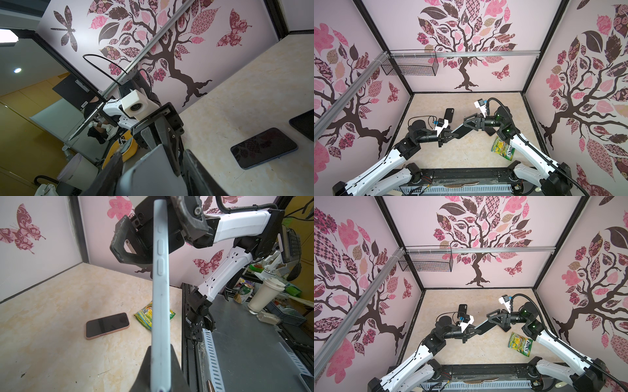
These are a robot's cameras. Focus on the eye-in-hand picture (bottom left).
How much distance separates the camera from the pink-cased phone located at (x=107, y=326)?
41.1 centimetres
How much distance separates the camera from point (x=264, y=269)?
109.1 centimetres
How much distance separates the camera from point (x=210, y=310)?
59.9 centimetres
